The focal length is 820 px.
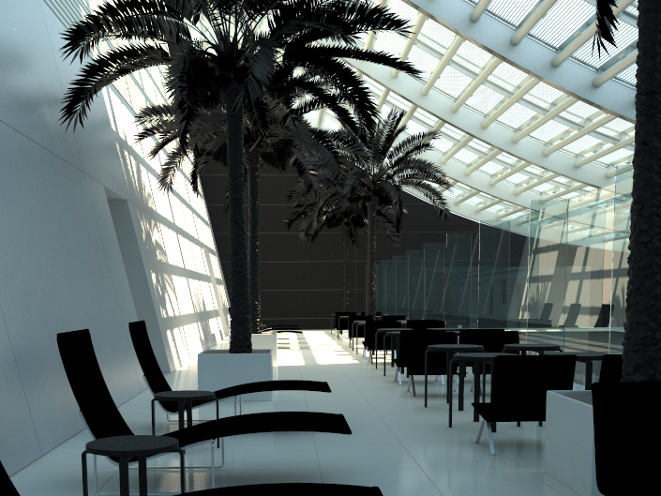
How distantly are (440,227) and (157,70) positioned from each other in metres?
14.1

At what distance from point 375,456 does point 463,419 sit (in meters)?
2.43

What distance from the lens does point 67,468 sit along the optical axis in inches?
255

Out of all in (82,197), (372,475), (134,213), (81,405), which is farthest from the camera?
(134,213)

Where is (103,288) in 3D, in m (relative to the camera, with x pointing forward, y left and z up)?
(11.33, 3.14, -0.56)

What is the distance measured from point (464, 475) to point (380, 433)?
208 cm

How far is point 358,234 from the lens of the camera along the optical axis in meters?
36.4

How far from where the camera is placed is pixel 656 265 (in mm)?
5904

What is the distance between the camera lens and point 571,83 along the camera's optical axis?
59.0 feet

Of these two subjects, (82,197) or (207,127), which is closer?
(82,197)

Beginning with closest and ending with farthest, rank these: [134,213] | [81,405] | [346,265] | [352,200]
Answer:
[81,405] < [134,213] < [352,200] < [346,265]

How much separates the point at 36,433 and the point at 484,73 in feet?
51.5

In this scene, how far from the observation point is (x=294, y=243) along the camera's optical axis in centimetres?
3628

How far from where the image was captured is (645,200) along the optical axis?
5.99 m

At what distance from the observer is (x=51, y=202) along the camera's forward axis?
385 inches

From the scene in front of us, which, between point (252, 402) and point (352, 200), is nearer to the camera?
point (252, 402)

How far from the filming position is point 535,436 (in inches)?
314

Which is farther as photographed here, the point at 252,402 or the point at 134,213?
the point at 134,213

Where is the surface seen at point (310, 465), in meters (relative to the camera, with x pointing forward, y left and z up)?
(6.57, 0.16, -1.78)

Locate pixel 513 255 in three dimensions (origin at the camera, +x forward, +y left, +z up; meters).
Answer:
(13.78, -3.01, -0.15)

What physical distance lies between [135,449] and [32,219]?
4878mm

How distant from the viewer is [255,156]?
17382 millimetres

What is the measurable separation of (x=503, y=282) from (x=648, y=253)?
8.12 m
